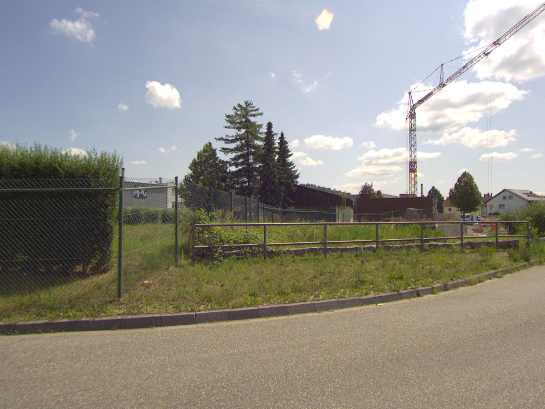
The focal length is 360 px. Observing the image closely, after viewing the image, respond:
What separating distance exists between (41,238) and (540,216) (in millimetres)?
25600

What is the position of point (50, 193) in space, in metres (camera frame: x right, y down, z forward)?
(-4.59, -0.23, 7.07)

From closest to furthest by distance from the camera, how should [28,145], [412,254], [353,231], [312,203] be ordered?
[28,145] < [412,254] < [353,231] < [312,203]

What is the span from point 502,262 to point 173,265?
9.46 metres

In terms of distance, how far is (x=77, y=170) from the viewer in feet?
23.1

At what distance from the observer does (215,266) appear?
8012mm

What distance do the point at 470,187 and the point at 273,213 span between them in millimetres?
49410

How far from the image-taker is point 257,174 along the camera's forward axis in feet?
164

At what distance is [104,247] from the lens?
298 inches

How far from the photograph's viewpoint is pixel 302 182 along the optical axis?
53.2 m

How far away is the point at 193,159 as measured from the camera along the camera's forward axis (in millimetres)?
52359

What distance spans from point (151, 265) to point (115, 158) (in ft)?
7.88

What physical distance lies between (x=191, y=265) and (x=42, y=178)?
357 cm

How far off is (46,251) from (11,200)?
1230 millimetres

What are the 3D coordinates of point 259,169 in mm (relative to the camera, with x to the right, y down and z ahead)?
(-1906, -4741, 50159)

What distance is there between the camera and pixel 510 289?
25.9 ft

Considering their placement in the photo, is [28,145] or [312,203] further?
[312,203]

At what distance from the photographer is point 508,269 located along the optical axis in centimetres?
1100

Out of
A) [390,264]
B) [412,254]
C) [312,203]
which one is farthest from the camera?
[312,203]

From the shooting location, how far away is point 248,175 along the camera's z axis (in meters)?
55.4

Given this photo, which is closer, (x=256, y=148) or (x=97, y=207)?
(x=97, y=207)

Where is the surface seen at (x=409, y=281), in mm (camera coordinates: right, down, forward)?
(2813, 1516, 7637)

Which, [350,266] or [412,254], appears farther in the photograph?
[412,254]
